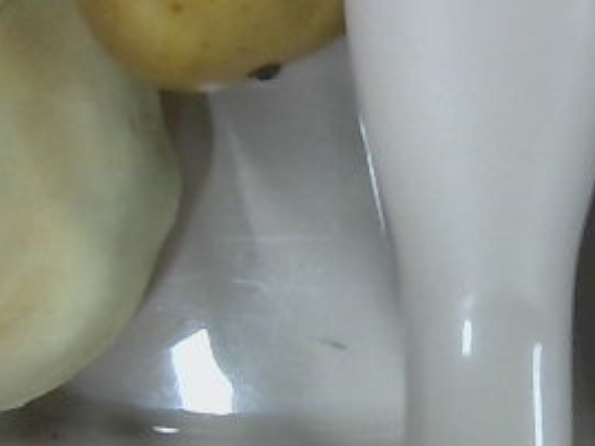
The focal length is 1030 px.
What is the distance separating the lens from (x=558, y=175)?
5.42 inches

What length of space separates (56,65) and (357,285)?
0.07m

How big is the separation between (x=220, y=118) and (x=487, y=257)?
3.18 inches

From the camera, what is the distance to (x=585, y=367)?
202mm

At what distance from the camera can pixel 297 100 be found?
0.658 feet

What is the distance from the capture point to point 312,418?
0.21m

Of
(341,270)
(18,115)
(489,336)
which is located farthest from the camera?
(341,270)

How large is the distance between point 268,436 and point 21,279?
2.32 inches

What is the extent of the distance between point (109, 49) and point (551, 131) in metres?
0.07

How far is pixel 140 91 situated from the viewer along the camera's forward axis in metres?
0.18

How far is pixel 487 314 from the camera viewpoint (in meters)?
0.14

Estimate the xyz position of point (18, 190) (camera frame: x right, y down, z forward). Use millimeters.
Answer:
(-48, -5, 185)

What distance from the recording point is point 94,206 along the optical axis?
18.4 centimetres

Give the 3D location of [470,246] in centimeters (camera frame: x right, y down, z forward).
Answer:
(2.3, 0.3, 13.9)

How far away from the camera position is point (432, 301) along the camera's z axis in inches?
5.57

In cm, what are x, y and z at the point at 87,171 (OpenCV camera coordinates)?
(-3.6, -0.9, 18.3)

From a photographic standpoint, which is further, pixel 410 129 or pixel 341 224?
pixel 341 224

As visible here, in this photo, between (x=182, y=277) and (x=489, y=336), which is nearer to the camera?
(x=489, y=336)

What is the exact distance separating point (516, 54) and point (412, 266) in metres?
0.03

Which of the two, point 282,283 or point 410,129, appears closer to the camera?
point 410,129

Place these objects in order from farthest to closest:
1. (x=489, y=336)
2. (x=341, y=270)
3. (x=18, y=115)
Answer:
(x=341, y=270) > (x=18, y=115) > (x=489, y=336)

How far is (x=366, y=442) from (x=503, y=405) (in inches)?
2.90

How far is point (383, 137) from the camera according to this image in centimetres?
14.4
